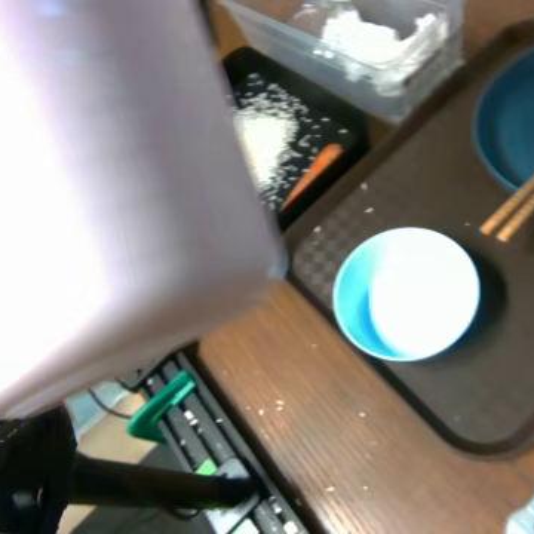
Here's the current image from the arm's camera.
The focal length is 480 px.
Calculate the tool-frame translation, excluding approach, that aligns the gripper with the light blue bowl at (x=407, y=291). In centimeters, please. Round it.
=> 10 right / 14 down
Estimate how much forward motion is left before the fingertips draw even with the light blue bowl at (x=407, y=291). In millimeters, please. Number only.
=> 327
